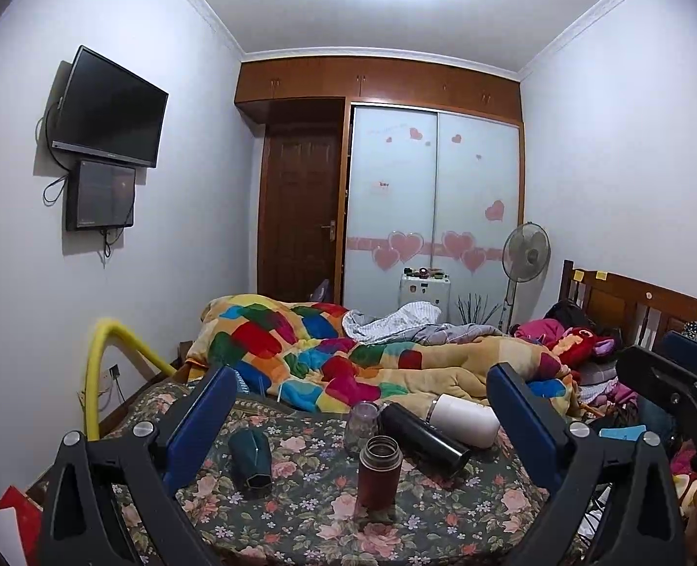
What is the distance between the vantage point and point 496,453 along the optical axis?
0.46 metres

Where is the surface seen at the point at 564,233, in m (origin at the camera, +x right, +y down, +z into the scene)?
(1.469, -0.335, 1.642)

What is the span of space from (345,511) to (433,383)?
0.58 m

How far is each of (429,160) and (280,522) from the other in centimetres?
248.0

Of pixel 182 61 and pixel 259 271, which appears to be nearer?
pixel 182 61

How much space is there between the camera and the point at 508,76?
1.98 metres

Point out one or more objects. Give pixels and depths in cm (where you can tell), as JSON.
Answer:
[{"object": "clear glass", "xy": [361, 421]}, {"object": "dark green cup", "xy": [250, 461], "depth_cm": 39.5}, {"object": "white flask", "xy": [466, 419], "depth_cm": 48.4}, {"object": "floral table", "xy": [312, 526], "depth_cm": 32.9}, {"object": "red-brown flask", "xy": [379, 474], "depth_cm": 33.9}, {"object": "patchwork quilt", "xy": [341, 351], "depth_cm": 107.7}]

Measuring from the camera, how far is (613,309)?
3.485ft

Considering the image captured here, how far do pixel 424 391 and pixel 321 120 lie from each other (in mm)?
2813

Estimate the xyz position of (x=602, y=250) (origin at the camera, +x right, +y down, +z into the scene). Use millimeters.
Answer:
(1425, -184, 1232)

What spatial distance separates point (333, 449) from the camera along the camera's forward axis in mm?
503

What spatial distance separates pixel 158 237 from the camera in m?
1.54

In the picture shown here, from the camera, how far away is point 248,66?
7.072 ft

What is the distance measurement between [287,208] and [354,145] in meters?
1.05

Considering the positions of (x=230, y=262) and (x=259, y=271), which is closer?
(x=230, y=262)

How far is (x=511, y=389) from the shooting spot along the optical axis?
3.55 inches

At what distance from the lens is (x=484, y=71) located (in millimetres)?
2006
